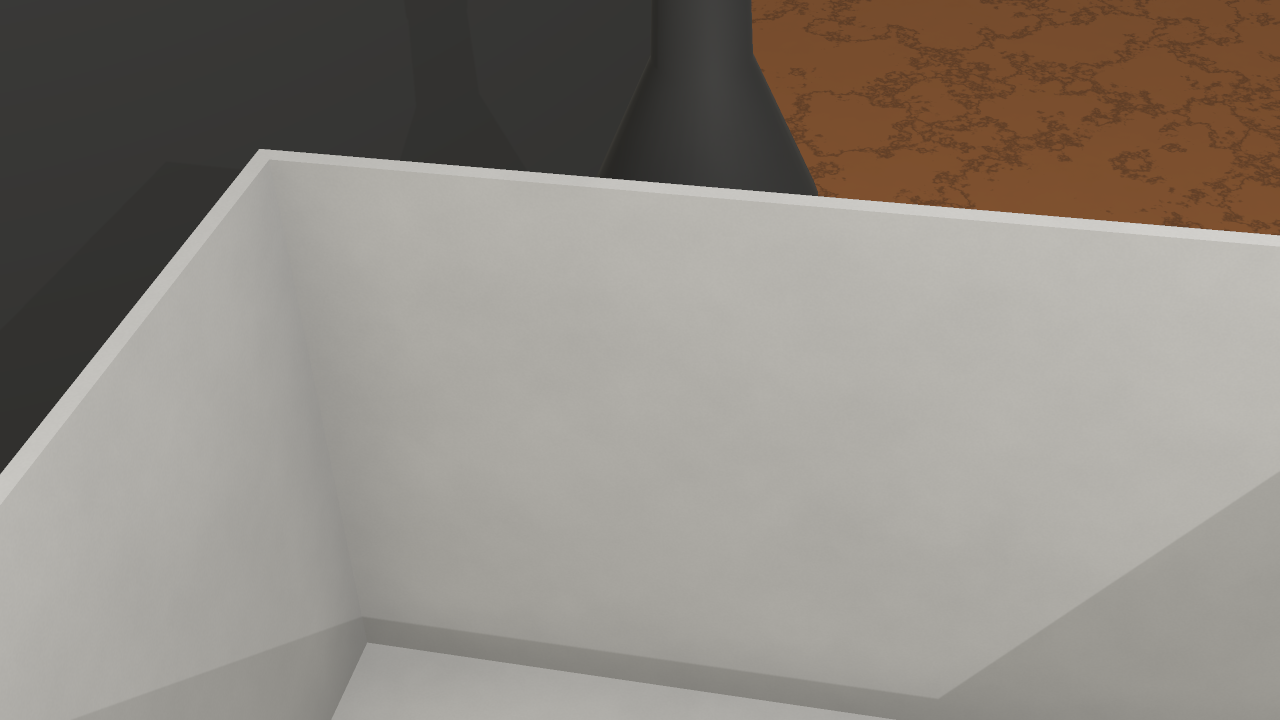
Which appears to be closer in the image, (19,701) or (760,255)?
(19,701)

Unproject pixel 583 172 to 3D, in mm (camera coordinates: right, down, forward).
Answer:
(-35, -118, 992)

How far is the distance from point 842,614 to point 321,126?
467 millimetres

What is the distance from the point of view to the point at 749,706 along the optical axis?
586mm

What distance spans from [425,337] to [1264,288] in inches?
10.04

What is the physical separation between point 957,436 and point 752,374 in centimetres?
6.7

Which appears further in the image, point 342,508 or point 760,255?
point 342,508

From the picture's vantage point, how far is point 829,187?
242.3 centimetres

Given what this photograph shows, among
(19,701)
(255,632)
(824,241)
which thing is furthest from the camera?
(255,632)

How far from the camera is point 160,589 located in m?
0.444

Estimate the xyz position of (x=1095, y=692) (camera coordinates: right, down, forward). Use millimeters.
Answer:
(158, 115, 548)

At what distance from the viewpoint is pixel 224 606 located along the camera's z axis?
0.487 m

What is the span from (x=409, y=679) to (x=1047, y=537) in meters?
0.246

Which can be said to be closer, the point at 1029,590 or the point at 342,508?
the point at 1029,590

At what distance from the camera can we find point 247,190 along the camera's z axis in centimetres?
47.2

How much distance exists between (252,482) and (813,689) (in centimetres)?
21.8

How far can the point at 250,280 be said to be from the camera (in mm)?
480

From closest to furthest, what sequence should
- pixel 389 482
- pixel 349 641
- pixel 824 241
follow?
1. pixel 824 241
2. pixel 389 482
3. pixel 349 641

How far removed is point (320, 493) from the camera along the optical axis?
0.554 metres

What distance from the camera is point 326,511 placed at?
0.561 m

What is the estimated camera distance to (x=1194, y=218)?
7.616 ft

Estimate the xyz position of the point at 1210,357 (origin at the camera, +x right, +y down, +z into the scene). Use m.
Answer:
(0.164, -0.001, 0.455)

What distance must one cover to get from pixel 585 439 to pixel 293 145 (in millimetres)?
419
